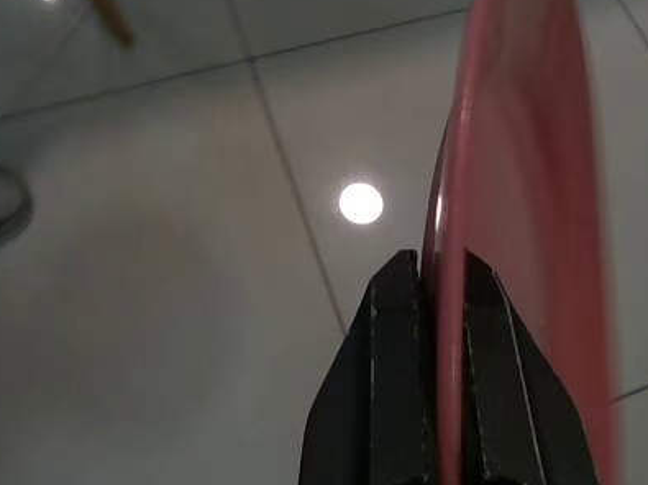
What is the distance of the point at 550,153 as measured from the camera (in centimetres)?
18.7

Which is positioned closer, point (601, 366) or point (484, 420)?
point (484, 420)

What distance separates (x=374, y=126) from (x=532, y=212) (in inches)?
26.05

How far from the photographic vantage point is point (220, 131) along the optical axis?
2.710 feet

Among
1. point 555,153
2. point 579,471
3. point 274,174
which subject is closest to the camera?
point 579,471

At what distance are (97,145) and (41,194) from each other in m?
0.085

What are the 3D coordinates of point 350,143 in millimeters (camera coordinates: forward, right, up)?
(822, 32, 124)

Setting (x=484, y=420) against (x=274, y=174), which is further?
(x=274, y=174)

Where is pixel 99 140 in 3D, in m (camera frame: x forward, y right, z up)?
(0.826, -0.274, 0.126)

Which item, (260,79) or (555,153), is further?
(260,79)

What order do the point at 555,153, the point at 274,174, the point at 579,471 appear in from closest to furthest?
the point at 579,471 < the point at 555,153 < the point at 274,174

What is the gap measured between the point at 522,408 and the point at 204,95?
2.677 ft

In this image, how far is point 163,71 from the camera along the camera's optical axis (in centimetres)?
85.4

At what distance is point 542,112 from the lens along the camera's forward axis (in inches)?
7.06

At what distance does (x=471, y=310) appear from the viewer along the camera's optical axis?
0.268 ft

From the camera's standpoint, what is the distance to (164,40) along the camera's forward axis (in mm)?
870

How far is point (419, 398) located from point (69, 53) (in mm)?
900

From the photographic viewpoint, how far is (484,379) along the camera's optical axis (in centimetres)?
7.4

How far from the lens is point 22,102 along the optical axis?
0.844 metres

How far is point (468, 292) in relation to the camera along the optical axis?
0.084 metres

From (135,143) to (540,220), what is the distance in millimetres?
709

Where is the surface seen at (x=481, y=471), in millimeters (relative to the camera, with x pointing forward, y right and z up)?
(67, 16, -23)

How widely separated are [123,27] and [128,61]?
0.172ft
